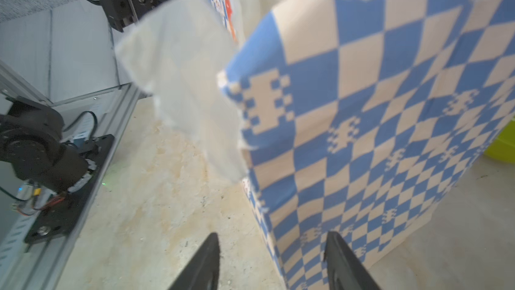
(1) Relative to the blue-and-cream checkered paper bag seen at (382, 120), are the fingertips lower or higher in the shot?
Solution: lower
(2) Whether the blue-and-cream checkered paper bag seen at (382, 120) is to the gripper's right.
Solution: yes
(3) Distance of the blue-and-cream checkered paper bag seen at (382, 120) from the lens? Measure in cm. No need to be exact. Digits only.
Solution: 8
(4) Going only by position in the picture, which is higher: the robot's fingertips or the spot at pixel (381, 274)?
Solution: the robot's fingertips
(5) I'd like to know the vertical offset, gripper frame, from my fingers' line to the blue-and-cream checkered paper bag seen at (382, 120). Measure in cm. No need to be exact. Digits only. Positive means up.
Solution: 5
